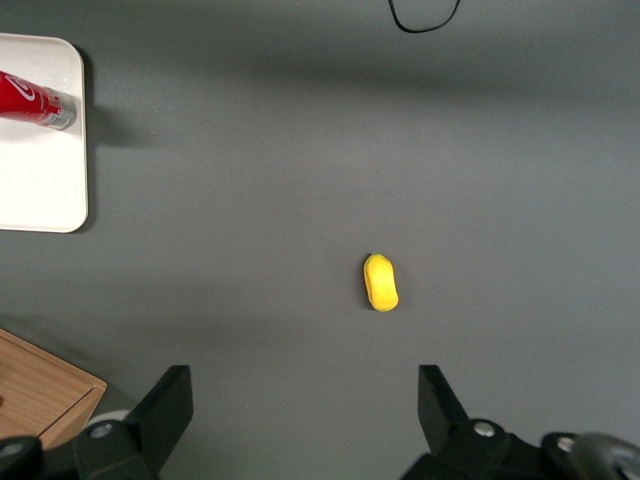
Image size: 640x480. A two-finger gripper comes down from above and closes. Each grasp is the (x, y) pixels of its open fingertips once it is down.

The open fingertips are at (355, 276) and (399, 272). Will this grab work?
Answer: Yes

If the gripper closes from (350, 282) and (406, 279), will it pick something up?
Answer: Yes

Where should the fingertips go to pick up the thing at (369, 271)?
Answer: [[358, 285], [398, 277]]

